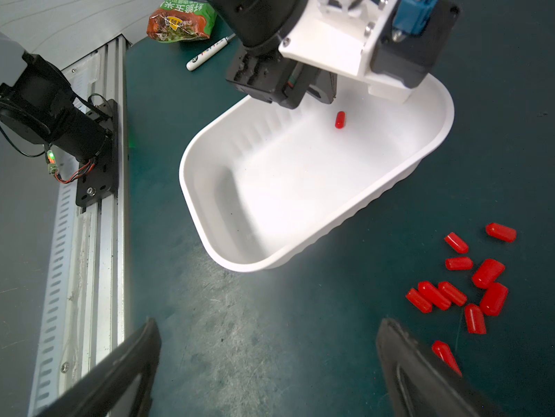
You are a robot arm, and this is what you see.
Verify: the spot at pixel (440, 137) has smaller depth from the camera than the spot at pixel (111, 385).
No
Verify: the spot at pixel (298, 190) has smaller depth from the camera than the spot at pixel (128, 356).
No
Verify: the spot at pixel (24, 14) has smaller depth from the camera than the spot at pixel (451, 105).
No
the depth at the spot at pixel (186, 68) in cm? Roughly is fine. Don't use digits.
Forty-three centimetres
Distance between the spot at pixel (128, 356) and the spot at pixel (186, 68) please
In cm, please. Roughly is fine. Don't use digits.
Forty-eight centimetres
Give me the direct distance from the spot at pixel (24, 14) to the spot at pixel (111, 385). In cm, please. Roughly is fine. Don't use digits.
Seventy-three centimetres
